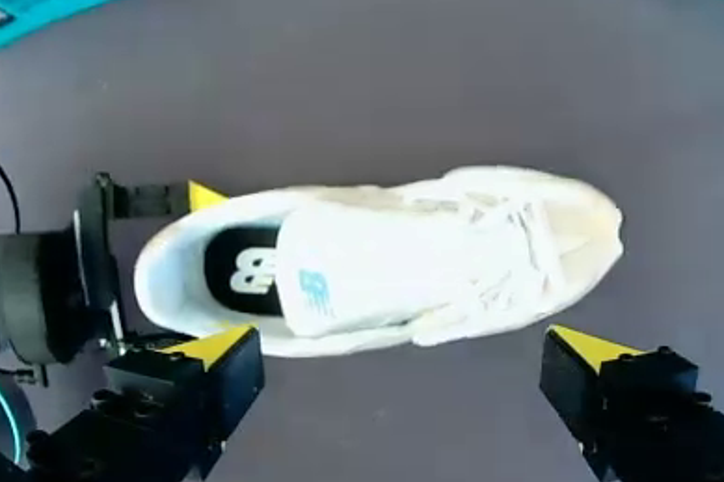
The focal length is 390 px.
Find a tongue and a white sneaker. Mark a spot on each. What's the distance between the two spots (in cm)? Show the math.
Tongue: at (375, 261), depth: about 18.3 cm
White sneaker: at (479, 252), depth: about 18.8 cm
Gap across the image: about 5.1 cm
Depth gap = 18.8 - 18.3 = 0.5 cm
Straight-line distance = sqrt(gap across the image^2 + depth gap^2) = sqrt(5.1^2 + 0.5^2) = 5.1 cm
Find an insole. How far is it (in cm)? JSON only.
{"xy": [239, 257], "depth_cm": 23.1}
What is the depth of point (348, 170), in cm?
27.6
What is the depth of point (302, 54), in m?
0.28
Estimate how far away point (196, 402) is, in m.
0.07
